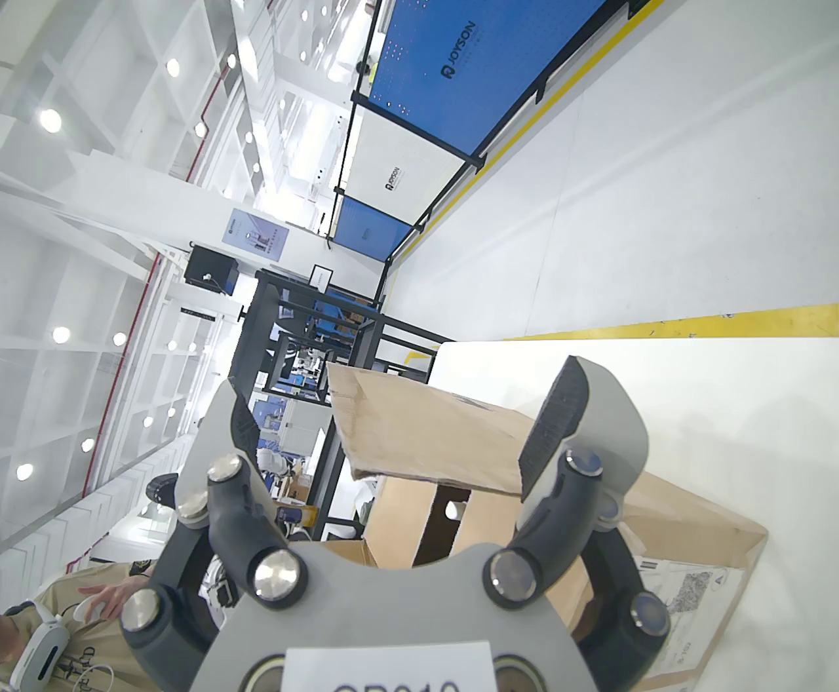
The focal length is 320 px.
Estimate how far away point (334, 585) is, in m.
0.063
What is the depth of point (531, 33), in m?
1.585
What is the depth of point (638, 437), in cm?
7.5
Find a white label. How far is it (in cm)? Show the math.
Pixel: (441, 666)
Edges: (285, 666), (493, 666)
Size in the image = 493 - 285 = 208 px
Physical size ≈ 3.6 cm
Depth = focal length · physical size / size in the image = 320 · 3.6 / 208 = 5.5 cm
